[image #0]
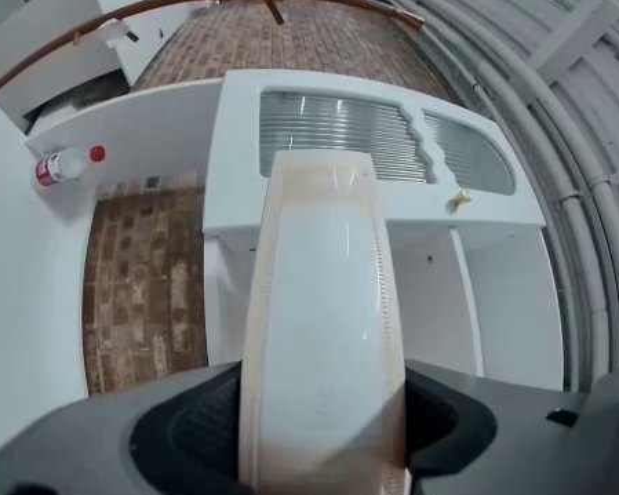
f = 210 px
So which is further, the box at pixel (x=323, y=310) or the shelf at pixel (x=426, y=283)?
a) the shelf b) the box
a)
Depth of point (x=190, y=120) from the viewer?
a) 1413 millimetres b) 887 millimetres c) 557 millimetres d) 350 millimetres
d)
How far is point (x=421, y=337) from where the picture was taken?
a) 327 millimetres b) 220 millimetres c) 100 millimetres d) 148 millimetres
a)
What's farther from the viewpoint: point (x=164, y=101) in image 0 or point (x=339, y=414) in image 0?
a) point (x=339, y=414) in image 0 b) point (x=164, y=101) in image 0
b)
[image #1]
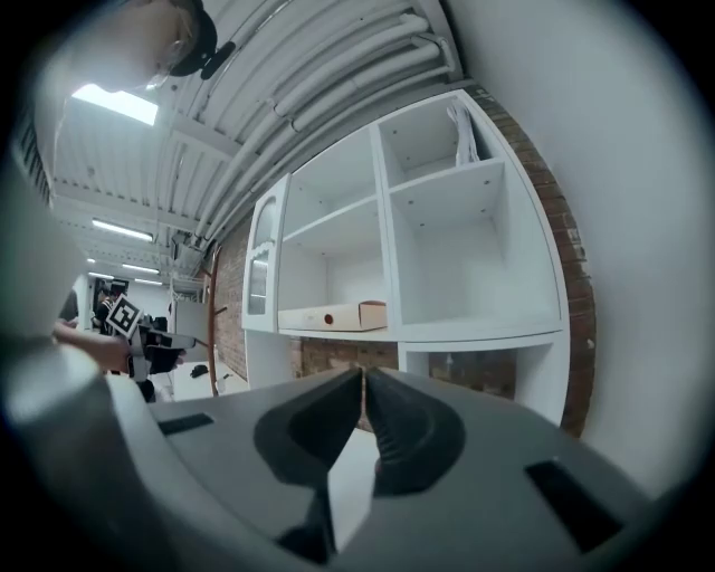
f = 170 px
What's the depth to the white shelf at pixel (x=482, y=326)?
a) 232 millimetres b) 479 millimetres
a)
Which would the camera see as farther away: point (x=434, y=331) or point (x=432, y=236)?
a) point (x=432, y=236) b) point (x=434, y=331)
a)
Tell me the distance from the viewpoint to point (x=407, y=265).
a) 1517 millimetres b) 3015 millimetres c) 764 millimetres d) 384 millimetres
d)
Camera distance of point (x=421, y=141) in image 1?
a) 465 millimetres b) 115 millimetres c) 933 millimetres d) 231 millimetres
a)
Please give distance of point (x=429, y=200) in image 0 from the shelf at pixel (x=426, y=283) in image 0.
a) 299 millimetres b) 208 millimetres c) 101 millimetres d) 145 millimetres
d)
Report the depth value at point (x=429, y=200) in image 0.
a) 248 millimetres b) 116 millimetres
a)
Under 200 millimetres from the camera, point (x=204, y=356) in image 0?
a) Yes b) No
b)
